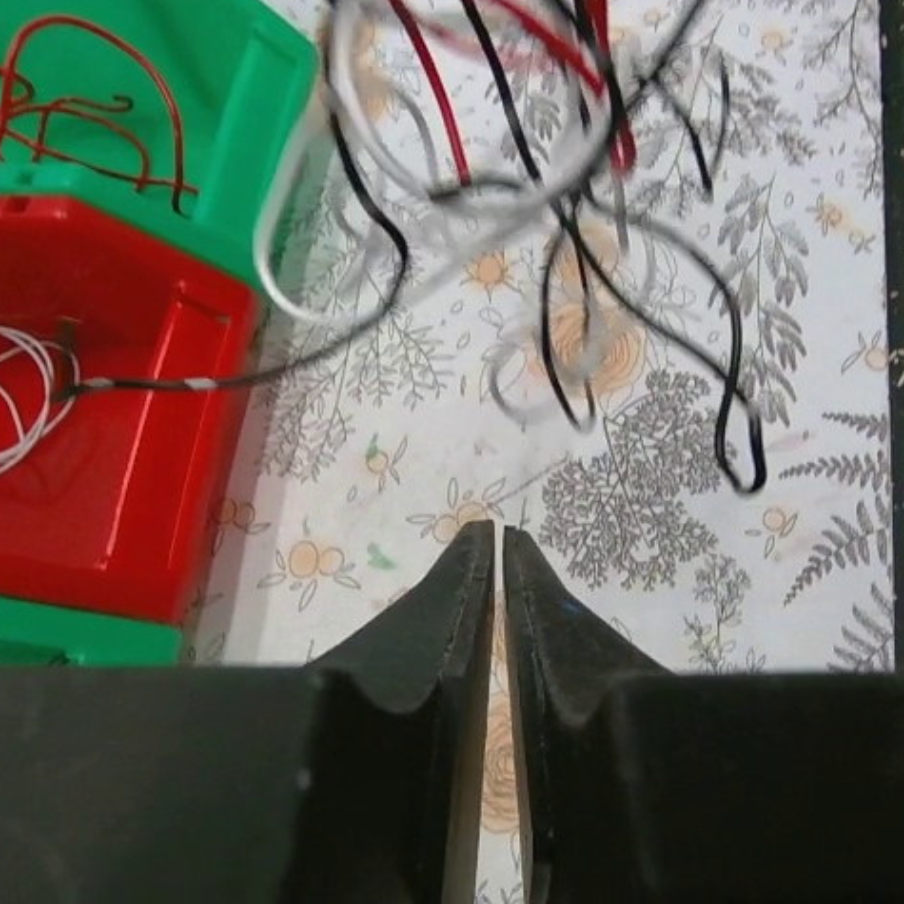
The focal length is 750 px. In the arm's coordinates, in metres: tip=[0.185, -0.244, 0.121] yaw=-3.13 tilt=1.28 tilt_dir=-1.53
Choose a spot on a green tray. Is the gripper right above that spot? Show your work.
Green tray: pixel (238, 67)
Where the gripper would land: (535, 632)
Offset right in the picture ~ -0.120 m
Offset up in the picture ~ 0.230 m
Picture right, in the arm's axes = (cos(yaw), sin(yaw)) = (cos(-3.13), sin(-3.13)) = (-1.000, -0.012)
Picture up, in the arm's axes = (-sin(yaw), cos(yaw)) = (0.012, -1.000)
Move = offset right * picture right + offset up * picture up = -0.120 * (-1.000, -0.012) + 0.230 * (0.012, -1.000) = (0.123, -0.229) m
Goal = tip + move = (0.185, -0.244) + (0.123, -0.229) = (0.308, -0.473) m
Distance to move = sqrt(0.123**2 + (-0.229)**2) = 0.260 m
Lined up (within 0.02 m)? 0.260 >= 0.02, so no
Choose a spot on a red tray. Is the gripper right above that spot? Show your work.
Red tray: pixel (107, 531)
Where the gripper would land: (535, 632)
Offset right in the picture ~ -0.127 m
Offset up in the picture ~ 0.023 m
Picture right, in the arm's axes = (cos(yaw), sin(yaw)) = (cos(-3.13), sin(-3.13)) = (-1.000, -0.012)
Picture up, in the arm's axes = (-sin(yaw), cos(yaw)) = (0.012, -1.000)
Move = offset right * picture right + offset up * picture up = -0.127 * (-1.000, -0.012) + 0.023 * (0.012, -1.000) = (0.127, -0.021) m
Goal = tip + move = (0.185, -0.244) + (0.127, -0.021) = (0.312, -0.265) m
Distance to move = sqrt(0.127**2 + (-0.021)**2) = 0.129 m
Lined up (within 0.02 m)? 0.129 >= 0.02, so no
